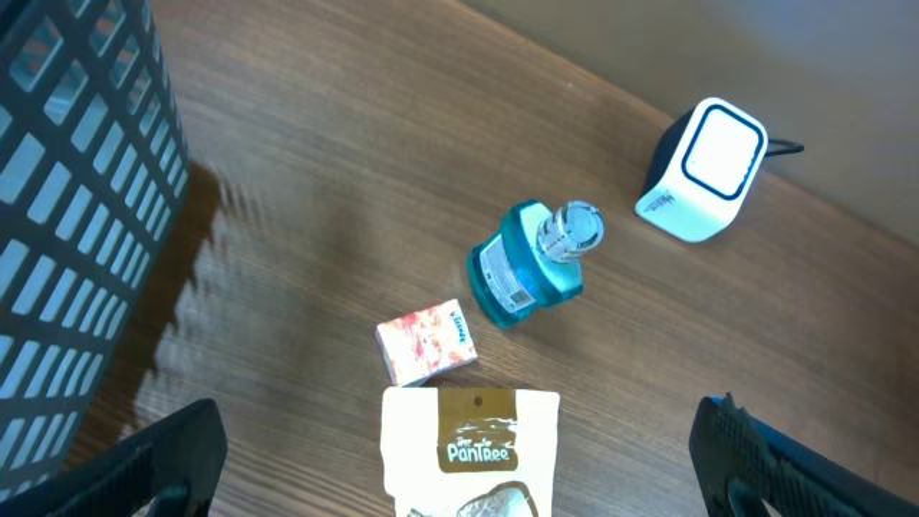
Does the end effector need a leftward or rightward shift to align with the blue mouthwash bottle? right
Given the gripper's current pointing direction, how far ahead of the fingertips is the blue mouthwash bottle? ~0.215 metres
